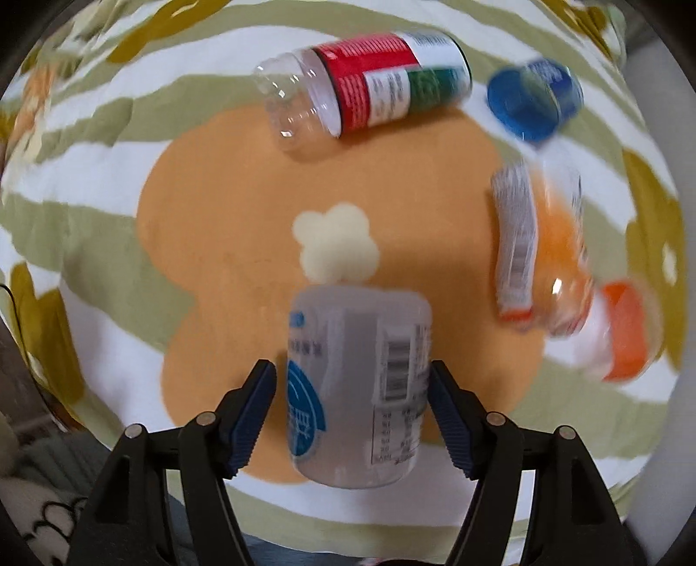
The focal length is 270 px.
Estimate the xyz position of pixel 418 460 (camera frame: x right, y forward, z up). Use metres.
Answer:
(0.040, 0.129, -0.094)

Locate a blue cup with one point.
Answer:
(533, 100)

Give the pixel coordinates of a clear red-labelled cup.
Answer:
(365, 91)

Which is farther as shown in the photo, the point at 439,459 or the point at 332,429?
the point at 439,459

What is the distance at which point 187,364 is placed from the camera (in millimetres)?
126

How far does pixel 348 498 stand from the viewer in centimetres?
12.6

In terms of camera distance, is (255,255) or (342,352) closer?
(342,352)

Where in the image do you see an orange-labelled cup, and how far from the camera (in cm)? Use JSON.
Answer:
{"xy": [543, 252], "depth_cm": 9.6}

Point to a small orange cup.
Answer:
[624,330]

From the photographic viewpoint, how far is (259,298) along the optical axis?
13.1cm

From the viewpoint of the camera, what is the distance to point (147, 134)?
13.5cm

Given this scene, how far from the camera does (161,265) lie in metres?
0.130

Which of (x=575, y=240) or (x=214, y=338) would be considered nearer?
(x=575, y=240)

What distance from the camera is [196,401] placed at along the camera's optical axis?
0.410 ft

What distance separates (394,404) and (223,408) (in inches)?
2.15

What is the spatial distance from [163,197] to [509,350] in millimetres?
232

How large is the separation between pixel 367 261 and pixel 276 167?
75 mm

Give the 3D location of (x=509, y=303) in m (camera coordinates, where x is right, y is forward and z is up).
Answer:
(0.081, 0.117, -0.004)

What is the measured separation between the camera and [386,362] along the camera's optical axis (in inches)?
3.07

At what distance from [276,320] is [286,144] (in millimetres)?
102

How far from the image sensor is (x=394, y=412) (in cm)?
7.8
